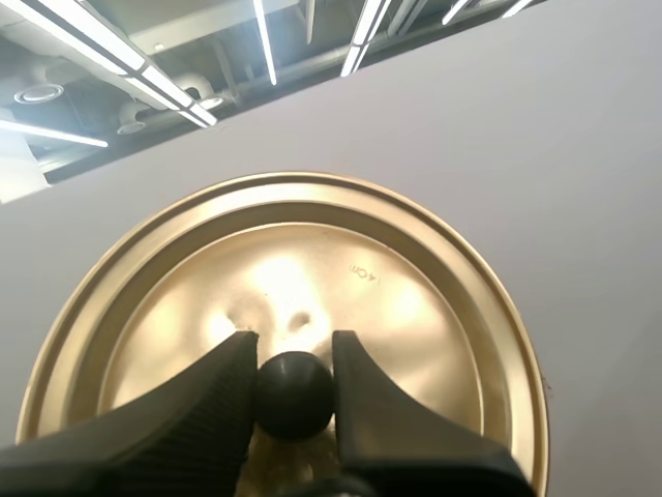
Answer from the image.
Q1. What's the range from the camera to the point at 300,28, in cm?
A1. roughly 416.3cm

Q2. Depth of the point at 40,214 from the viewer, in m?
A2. roughly 0.421m

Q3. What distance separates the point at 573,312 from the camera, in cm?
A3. roughly 48.8cm

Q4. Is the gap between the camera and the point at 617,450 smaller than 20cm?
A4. nope

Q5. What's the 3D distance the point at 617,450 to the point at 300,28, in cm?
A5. roughly 450.6cm

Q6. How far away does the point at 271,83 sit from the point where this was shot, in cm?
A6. roughly 410.6cm

